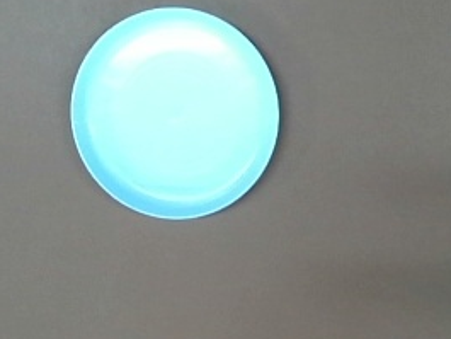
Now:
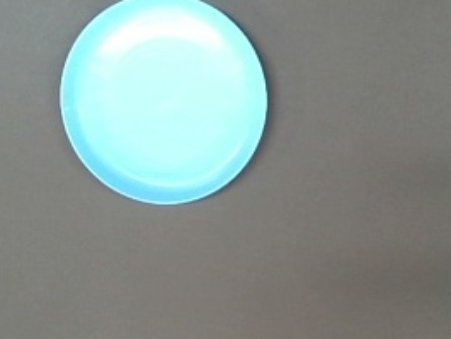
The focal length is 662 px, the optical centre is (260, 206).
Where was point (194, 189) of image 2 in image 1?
[204, 204]
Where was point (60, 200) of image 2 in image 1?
[68, 211]
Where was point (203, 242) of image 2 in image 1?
[210, 257]
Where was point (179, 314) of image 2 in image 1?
[185, 328]
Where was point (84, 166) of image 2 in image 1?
[93, 177]
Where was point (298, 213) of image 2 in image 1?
[307, 230]
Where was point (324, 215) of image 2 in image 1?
[332, 233]
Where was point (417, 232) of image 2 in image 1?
[426, 252]
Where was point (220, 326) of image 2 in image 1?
out of view
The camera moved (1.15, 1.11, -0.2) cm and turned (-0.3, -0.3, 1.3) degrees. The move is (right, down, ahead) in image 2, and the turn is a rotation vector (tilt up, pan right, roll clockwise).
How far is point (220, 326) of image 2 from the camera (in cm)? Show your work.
Match in image 1: out of view, so can't triangulate
Estimated depth ≈ 64.4 cm
